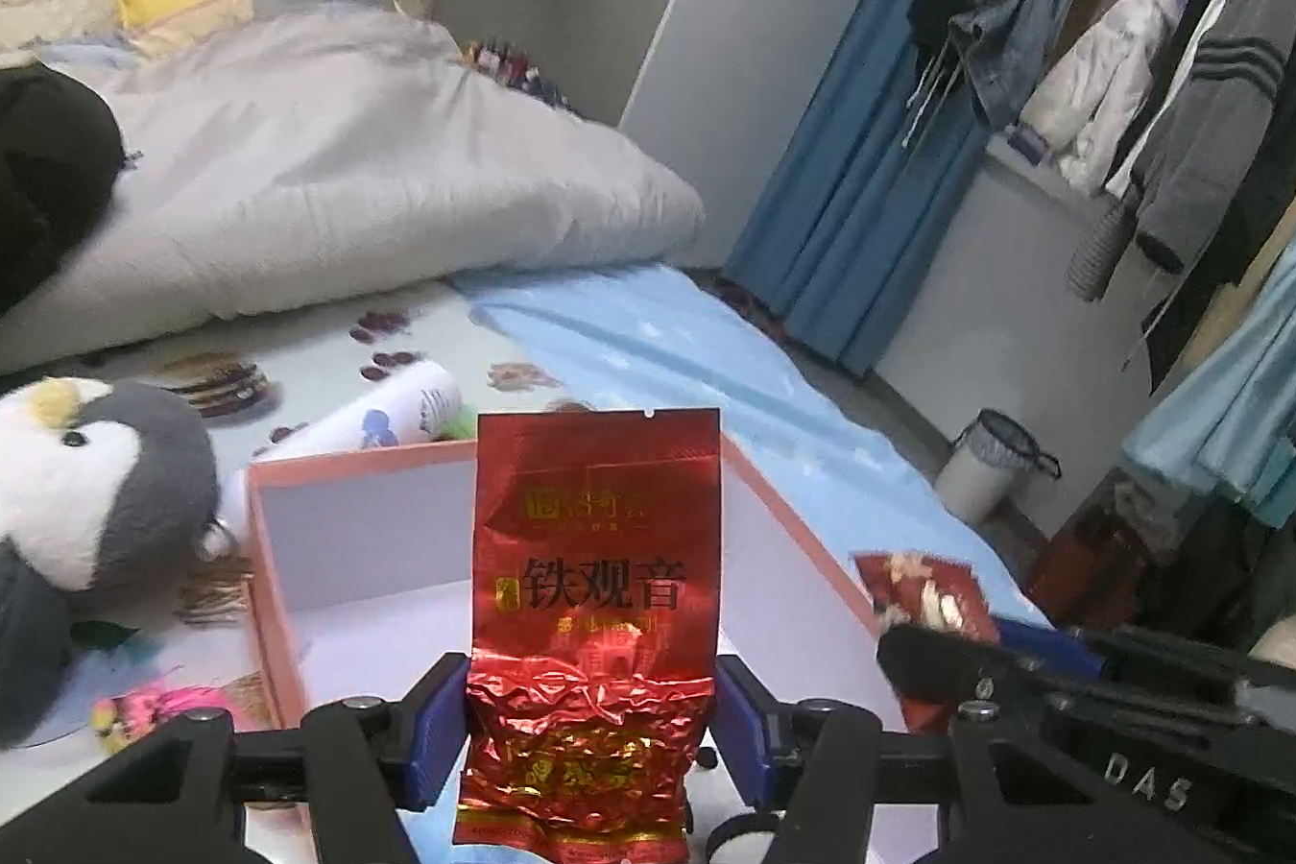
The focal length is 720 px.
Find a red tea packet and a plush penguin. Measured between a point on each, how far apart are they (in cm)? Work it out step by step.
Red tea packet: pixel (595, 592), depth: about 14.7 cm
Plush penguin: pixel (19, 516), depth: about 27.1 cm
Offset across the image: about 28.3 cm
Depth offset = 27.1 - 14.7 = 12.4 cm
Straight-line distance = sqrt(offset across the image^2 + depth offset^2) = sqrt(28.3^2 + 12.4^2) = 30.9 cm
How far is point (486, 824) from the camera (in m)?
0.14
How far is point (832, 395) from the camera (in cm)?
215.7
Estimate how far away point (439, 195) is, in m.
0.62
